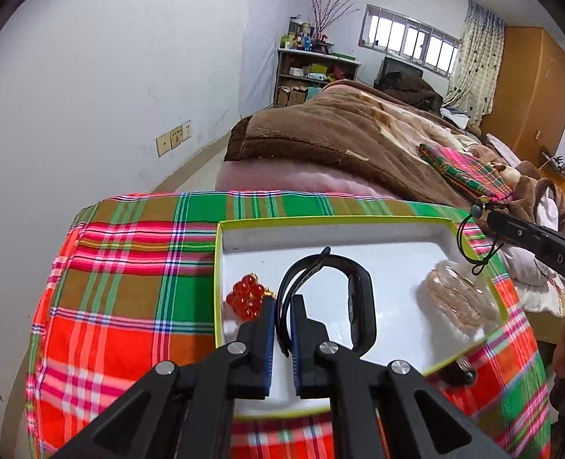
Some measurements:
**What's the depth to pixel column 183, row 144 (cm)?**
103.0 cm

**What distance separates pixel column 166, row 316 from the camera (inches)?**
6.1 in

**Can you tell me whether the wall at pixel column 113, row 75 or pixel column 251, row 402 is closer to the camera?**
pixel column 251, row 402

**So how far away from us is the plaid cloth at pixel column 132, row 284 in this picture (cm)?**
16.8 cm

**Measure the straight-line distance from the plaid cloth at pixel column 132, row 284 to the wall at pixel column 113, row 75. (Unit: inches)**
30.1 in

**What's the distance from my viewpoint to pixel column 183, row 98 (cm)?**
89.6 cm

